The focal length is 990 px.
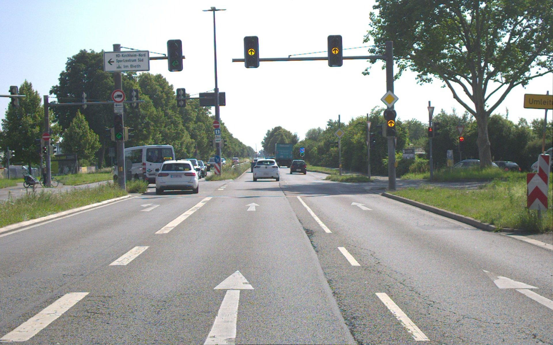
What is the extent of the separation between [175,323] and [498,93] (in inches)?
1973

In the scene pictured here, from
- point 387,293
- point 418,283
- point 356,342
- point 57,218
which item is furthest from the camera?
point 57,218

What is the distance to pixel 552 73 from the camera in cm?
5551

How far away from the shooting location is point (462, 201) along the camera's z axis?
29.4 metres

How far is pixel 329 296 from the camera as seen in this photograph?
11121mm

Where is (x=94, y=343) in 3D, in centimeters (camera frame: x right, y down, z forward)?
(-151, 146, 827)

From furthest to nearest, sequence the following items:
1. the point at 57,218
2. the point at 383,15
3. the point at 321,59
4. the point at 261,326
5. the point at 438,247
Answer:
the point at 383,15
the point at 321,59
the point at 57,218
the point at 438,247
the point at 261,326

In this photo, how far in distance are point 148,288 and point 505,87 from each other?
47.9 metres

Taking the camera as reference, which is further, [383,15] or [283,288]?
[383,15]

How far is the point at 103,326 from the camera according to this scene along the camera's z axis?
9.20m

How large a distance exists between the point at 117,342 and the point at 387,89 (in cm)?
3635

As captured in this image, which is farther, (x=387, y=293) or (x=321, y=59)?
(x=321, y=59)

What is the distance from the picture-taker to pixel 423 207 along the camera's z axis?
29615 mm

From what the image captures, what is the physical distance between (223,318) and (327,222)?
1380 centimetres

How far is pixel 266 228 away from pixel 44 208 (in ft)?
22.5

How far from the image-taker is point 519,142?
74398 millimetres

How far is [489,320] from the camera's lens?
9.58 metres

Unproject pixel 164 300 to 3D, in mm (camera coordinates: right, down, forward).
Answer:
(-1212, 1435, 10845)

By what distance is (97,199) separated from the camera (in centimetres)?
3190

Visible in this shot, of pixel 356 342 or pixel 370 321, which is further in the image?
pixel 370 321

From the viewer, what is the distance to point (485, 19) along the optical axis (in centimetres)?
5559

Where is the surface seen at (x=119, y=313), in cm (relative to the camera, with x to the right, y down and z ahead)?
(-157, 145, 999)

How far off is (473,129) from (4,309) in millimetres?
68420
